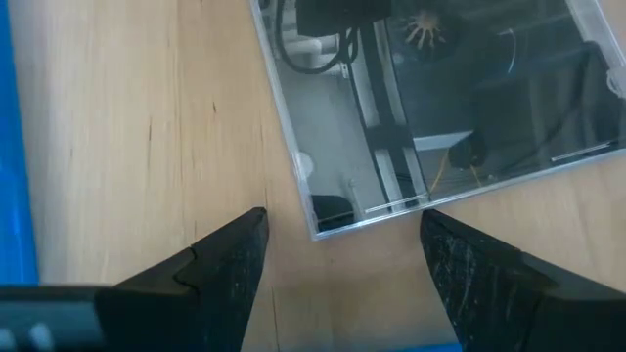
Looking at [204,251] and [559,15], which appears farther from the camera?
[559,15]

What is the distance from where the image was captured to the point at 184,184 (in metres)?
0.106

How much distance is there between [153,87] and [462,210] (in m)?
0.117

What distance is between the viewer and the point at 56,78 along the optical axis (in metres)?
0.111

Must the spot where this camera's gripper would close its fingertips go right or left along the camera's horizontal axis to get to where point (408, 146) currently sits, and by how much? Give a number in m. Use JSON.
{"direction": "right", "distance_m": 0.024}

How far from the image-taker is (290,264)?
10.3cm

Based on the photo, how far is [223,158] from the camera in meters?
0.108

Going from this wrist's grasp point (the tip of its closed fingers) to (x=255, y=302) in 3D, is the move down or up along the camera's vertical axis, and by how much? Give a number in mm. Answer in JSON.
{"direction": "down", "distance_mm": 23}

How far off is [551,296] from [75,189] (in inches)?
5.21

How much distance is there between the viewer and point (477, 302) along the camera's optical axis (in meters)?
0.074

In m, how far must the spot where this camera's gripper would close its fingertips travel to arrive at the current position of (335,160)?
0.023

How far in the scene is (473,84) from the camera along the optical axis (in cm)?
11.5

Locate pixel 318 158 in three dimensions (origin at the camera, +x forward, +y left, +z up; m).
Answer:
(0.109, -0.002, 0.006)

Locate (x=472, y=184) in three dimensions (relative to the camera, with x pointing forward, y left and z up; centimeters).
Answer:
(10.9, -5.6, -0.3)

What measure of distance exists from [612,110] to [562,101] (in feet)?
0.060

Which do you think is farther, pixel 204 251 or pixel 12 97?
pixel 12 97

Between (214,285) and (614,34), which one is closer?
(214,285)

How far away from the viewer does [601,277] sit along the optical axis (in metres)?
0.105

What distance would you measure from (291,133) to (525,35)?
0.097 metres

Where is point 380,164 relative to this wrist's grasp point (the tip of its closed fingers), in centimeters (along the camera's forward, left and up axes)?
(0.0, -1.4, 2.2)

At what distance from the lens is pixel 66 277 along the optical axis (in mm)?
100

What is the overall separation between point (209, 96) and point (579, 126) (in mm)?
134

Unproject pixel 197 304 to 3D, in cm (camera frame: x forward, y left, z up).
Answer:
(6.0, 2.2, -2.5)

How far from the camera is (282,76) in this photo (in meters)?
0.114

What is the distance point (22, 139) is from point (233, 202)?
76 mm
